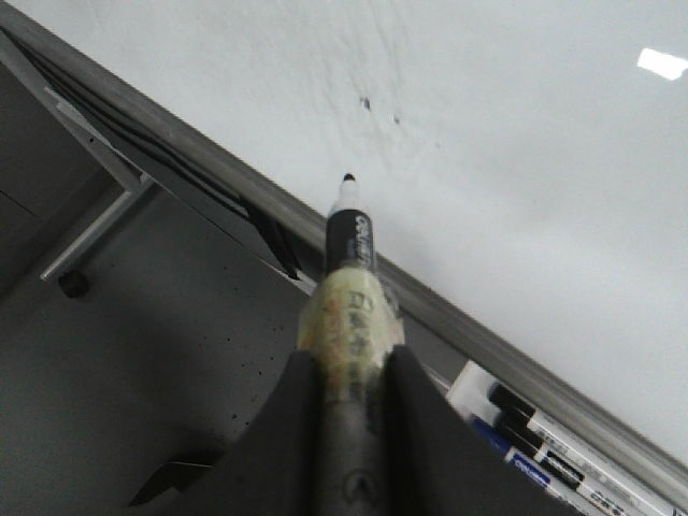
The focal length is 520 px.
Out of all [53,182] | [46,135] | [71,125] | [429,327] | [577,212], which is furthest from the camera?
[53,182]

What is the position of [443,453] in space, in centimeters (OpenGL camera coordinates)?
(1.3, -2.9, -7.4)

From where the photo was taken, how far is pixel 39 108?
1085 mm

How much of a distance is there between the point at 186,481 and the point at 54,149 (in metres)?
0.766

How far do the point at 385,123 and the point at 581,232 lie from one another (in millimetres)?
103

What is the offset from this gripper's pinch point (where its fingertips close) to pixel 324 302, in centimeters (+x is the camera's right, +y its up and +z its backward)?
(-0.7, 1.8, -1.5)

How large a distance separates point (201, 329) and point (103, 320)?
0.792ft

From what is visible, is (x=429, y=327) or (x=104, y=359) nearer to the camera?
(x=429, y=327)

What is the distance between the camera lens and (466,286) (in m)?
0.265

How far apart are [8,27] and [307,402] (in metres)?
0.438

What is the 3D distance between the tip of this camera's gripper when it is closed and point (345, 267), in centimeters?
3.5

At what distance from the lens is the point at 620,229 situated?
0.214 m

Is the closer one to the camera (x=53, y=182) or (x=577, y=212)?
(x=577, y=212)

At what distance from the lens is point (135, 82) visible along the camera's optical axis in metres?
0.351

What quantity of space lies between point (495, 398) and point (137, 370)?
3.251 feet

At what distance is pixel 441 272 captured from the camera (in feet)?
0.886

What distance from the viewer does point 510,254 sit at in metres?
0.245

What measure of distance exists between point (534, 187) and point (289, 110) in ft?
0.452

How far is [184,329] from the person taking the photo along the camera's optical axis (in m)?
1.218

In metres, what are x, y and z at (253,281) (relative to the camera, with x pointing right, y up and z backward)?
(-0.225, -0.081, -1.244)

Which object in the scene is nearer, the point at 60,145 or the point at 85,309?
the point at 60,145

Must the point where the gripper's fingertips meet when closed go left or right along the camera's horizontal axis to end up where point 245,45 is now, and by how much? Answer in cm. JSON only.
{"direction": "left", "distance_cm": 5.7}

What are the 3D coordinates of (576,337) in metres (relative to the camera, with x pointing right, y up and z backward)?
(0.104, -0.041, -0.241)

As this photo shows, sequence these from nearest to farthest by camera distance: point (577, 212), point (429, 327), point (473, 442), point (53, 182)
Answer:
point (473, 442)
point (577, 212)
point (429, 327)
point (53, 182)

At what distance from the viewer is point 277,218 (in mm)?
316

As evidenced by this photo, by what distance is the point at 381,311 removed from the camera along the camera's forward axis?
13.2cm

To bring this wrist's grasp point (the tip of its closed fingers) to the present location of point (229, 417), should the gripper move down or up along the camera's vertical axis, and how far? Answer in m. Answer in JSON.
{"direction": "down", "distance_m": 0.329}
